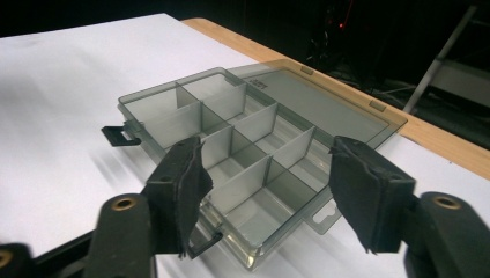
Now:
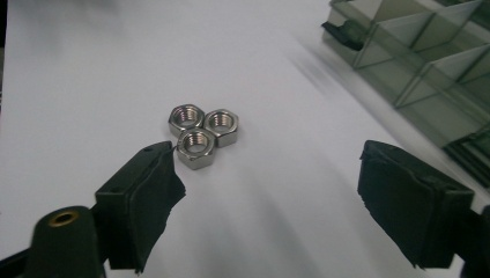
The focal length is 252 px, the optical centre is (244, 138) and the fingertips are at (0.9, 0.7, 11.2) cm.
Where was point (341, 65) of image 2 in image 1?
[140, 154]
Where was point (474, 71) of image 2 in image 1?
[235, 143]
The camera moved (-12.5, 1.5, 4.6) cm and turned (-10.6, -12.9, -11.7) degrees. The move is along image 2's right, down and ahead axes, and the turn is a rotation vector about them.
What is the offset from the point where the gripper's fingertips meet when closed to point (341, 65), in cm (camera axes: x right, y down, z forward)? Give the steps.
Match in image 1: (140, 154)
Lens distortion: small
Without the rotation = (140, 154) rotated by (10.6, 12.9, 11.7) degrees = (204, 93)
Parallax in x = 204 - 341 = -137 px
Pixels from centre = 204 - 244 = -40 px
Depth = (focal length · move right - pixels from centre · move ahead) / parallax = (252 · (-12.5) - (-40) · 4.6) / (-137) = (-3150 - (-184)) / (-137) = -2966 / (-137) = 21.6 cm
Right of the camera = (x - centre x) · depth / focal length = (341 - 244) · 21.6 / 252 = 8.3 cm
Down from the camera = (y - centre y) · depth / focal length = (65 - 138) · 21.6 / 252 = -6.3 cm
From the fingertips = (right, down, depth) - fingertips = (8.3, -6.3, 21.6) - (0.9, 0.7, 11.2) = (7.4, -7.0, 10.4) cm
Between the fingers? no
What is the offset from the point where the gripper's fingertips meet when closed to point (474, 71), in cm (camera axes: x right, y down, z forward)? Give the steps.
Match in image 1: (235, 143)
Lens distortion: small
Without the rotation = (235, 143) rotated by (10.6, 12.9, 11.7) degrees = (296, 100)
Parallax in x = 296 - 474 = -178 px
Pixels from centre = 296 - 244 = 52 px
Depth = (focal length · move right - pixels from centre · move ahead) / parallax = (252 · (-12.5) - 52 · 4.6) / (-178) = (-3150 - 239.2) / (-178) = -3389.2 / (-178) = 19.0 cm
Right of the camera ≈ 17.5 cm
Down from the camera ≈ -5.1 cm
From the fingertips = (right, down, depth) - fingertips = (17.5, -5.1, 19.0) - (0.9, 0.7, 11.2) = (16.6, -5.8, 7.8) cm
Between the fingers? no
